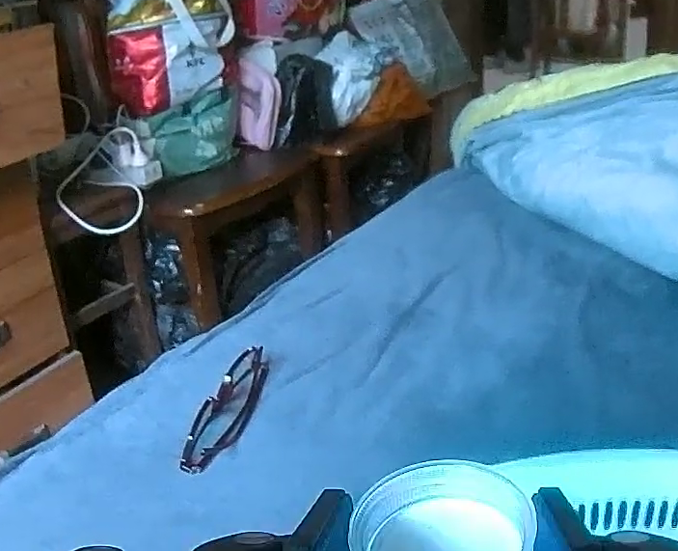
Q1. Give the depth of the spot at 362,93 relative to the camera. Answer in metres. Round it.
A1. 1.78 m.

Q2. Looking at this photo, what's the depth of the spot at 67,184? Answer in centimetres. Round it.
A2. 133 cm.

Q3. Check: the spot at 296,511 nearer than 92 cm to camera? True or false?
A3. True.

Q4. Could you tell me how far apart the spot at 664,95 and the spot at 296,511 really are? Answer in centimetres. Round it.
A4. 77 cm.

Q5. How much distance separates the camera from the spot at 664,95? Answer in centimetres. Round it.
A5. 91 cm.

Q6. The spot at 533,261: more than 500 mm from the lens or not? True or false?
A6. True.

